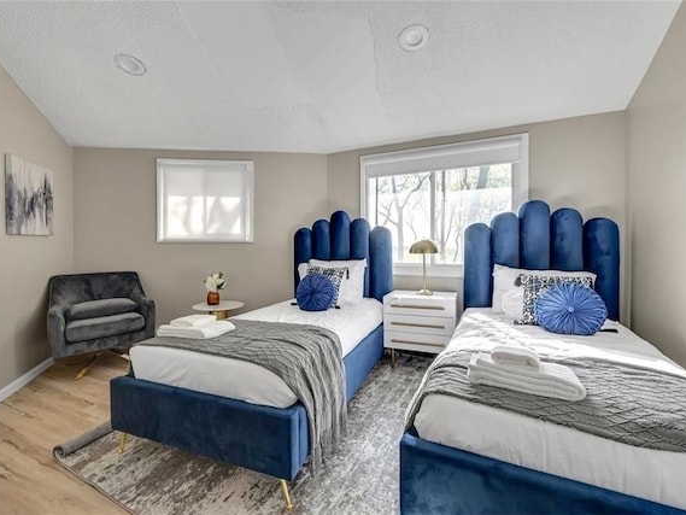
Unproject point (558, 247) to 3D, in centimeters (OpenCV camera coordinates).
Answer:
(177, -8, 277)

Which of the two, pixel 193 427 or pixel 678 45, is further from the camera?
pixel 678 45

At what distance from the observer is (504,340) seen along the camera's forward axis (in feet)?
6.21

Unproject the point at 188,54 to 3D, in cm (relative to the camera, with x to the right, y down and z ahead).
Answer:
(-125, -163, 264)

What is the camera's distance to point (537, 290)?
2.41 meters

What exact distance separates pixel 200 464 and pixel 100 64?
3137 millimetres

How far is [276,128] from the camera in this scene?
3509 millimetres

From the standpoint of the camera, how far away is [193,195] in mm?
3909

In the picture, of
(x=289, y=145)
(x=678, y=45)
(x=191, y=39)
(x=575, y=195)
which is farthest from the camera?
(x=289, y=145)

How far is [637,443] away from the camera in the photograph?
1.02m

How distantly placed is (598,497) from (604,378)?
516mm

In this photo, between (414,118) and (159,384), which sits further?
(414,118)

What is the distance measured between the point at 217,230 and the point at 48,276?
166 cm

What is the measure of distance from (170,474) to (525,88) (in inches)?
140

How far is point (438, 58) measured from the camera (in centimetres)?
249

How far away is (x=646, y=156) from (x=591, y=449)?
7.82ft

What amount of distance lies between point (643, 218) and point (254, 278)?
3.62 meters

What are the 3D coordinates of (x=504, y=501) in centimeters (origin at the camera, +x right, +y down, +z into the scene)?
(53, 80, 110)

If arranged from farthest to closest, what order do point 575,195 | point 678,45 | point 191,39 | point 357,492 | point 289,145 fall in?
point 289,145 > point 575,195 > point 191,39 > point 678,45 > point 357,492

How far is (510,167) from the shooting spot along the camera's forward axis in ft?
10.4

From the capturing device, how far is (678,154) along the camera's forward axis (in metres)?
2.05

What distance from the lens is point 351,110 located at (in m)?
3.12

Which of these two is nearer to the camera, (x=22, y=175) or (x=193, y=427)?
(x=193, y=427)
